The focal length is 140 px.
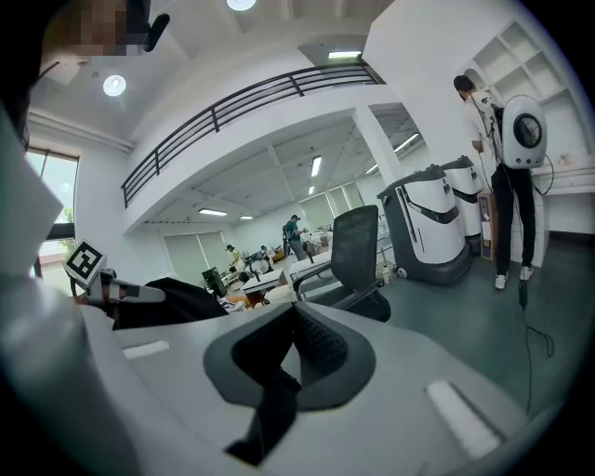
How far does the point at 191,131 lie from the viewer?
1940mm

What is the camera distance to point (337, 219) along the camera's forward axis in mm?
1027

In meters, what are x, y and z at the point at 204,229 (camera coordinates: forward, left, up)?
(4.862, 3.507, 0.204)

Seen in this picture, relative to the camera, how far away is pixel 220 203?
12.418ft

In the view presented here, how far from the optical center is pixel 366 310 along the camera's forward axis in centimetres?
64.0

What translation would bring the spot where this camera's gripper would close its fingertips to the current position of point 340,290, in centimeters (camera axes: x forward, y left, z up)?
(92.2, -35.9, -38.4)

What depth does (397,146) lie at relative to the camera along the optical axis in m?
3.692

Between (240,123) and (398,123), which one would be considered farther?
(398,123)

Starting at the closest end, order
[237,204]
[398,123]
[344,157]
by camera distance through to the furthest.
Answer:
[398,123]
[344,157]
[237,204]

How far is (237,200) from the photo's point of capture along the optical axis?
13.997 feet

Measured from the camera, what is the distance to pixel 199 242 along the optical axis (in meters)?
4.571

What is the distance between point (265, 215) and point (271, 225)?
1.553ft

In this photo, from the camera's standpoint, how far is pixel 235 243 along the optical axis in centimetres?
532.8

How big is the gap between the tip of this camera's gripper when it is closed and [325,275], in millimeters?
2104

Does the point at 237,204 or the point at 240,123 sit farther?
the point at 237,204

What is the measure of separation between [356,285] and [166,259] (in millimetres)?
4897

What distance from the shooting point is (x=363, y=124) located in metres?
1.687

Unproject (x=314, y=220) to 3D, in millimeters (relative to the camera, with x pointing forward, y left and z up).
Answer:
(5279, -723, 519)

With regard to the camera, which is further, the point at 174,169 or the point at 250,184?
the point at 250,184

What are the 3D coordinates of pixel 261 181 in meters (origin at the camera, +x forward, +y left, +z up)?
(3.669, 0.925, 1.444)

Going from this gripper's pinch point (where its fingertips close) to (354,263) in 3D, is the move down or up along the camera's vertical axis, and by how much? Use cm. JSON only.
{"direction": "down", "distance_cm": 11.7}

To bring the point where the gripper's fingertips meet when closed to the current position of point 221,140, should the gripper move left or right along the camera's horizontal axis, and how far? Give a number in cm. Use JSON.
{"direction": "left", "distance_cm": 110.9}

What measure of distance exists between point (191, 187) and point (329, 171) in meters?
4.159

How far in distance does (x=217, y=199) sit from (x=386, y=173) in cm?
384.2

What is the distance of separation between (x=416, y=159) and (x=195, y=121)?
241.25 inches

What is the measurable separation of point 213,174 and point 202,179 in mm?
260

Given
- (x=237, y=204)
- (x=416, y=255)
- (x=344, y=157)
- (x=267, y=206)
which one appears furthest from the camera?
(x=267, y=206)
